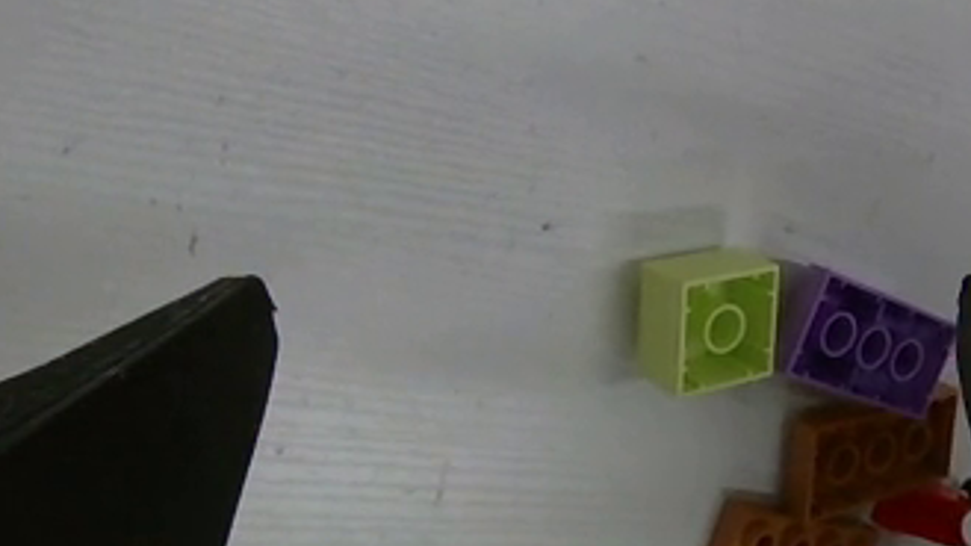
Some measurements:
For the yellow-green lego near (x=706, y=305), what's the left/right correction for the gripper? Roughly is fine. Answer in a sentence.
In the left-right direction, the yellow-green lego near (x=706, y=305) is displaced from the claw by 2 centimetres right.
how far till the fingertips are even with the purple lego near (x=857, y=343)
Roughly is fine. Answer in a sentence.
The axial distance from the jaws to the purple lego near (x=857, y=343) is 9 centimetres.
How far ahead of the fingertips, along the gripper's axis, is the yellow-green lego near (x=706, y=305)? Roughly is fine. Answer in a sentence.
Measured along the approach axis, the fingertips are short of the yellow-green lego near (x=706, y=305) by 8 centimetres.
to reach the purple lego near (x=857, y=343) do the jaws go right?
Yes.
